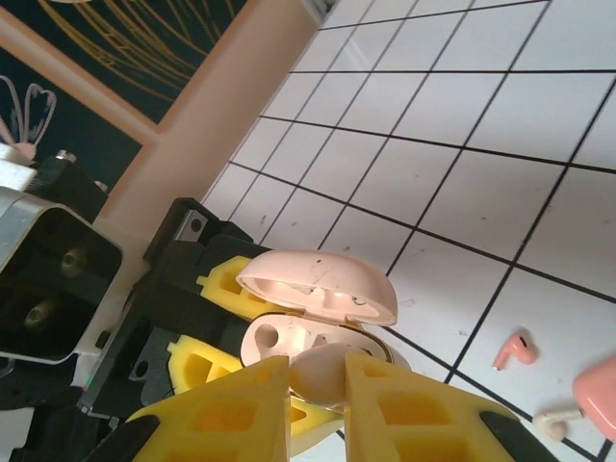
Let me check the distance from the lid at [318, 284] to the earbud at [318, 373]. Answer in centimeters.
About 2.2 centimeters.
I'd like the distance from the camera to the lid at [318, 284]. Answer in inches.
About 3.9 inches.
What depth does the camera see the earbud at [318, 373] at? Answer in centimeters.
About 8.7 centimeters.
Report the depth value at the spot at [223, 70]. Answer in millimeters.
About 700 millimeters.
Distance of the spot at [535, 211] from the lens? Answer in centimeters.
About 32.1 centimeters.
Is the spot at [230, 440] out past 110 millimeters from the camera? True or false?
False.
